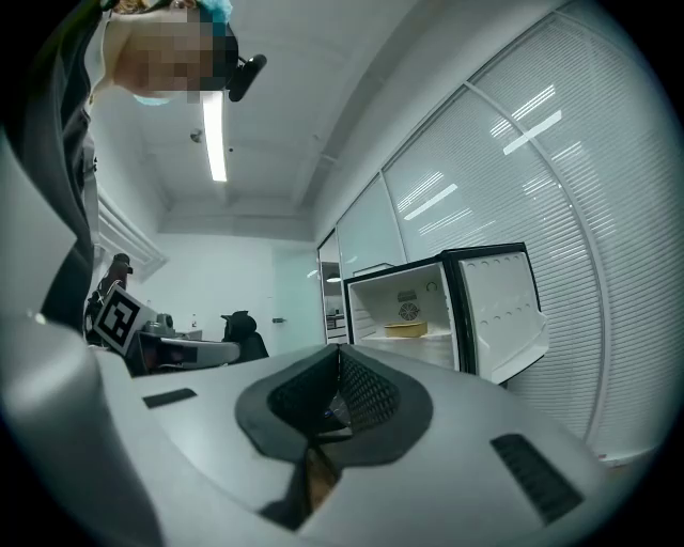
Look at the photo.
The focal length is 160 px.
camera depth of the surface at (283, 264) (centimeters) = 288
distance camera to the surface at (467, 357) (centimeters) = 36
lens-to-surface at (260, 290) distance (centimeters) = 256
